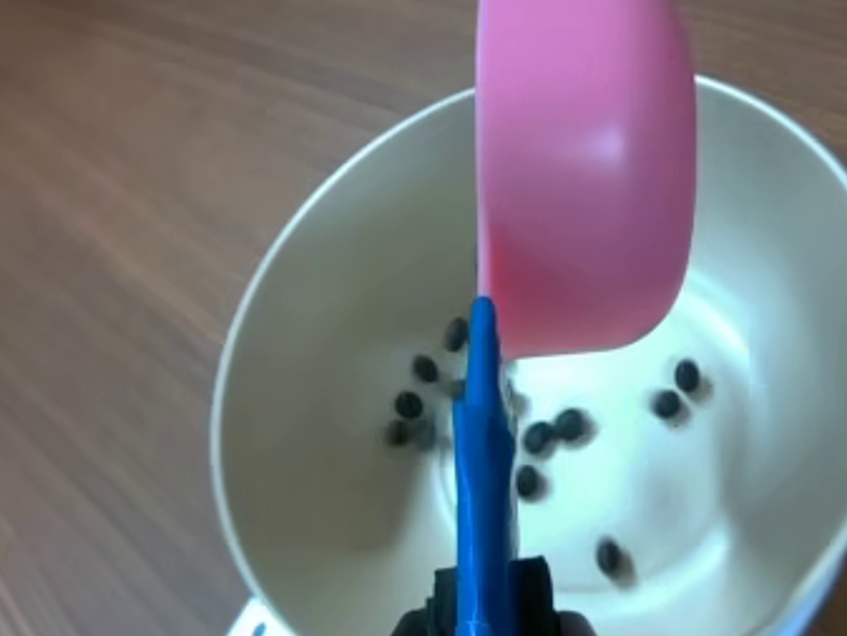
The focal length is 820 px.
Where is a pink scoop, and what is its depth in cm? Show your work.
Pixel: (584, 61)
Edge pixels: (478, 152), (694, 152)
Size in the image = 694 - 478 = 216 px
Real size ≈ 3.3 cm
Distance from the camera = focal length · real size / size in the image = 820 · 3.3 / 216 = 12.5 cm
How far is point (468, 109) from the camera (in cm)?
23.4
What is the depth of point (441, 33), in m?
0.402
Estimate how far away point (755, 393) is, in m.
0.229
